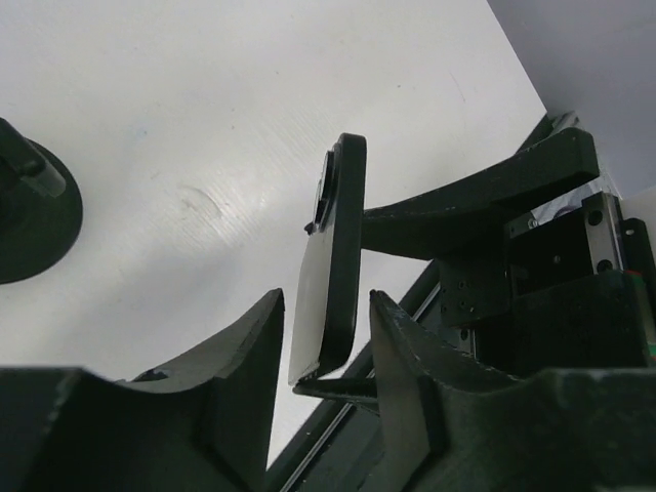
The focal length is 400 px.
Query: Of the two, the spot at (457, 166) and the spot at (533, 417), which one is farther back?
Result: the spot at (457, 166)
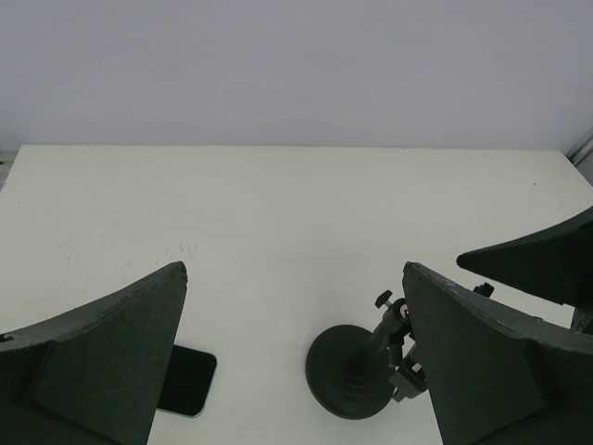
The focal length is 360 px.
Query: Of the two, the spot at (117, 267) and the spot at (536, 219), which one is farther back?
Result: the spot at (536, 219)
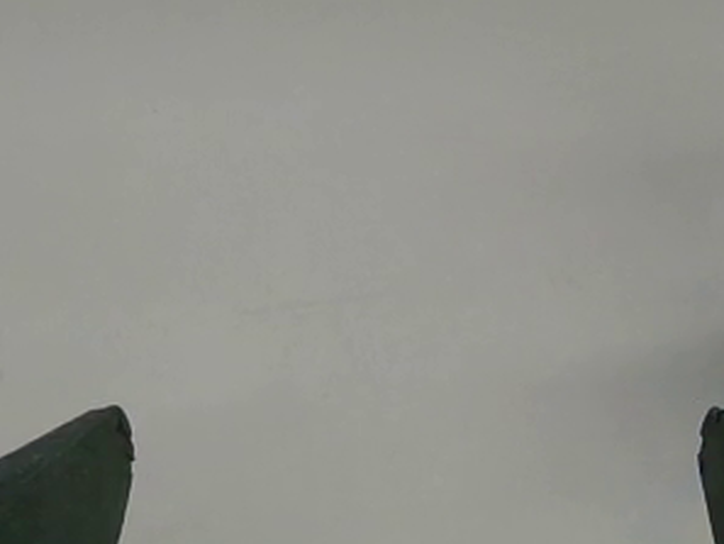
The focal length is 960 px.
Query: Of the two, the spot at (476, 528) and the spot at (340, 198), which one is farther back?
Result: the spot at (340, 198)
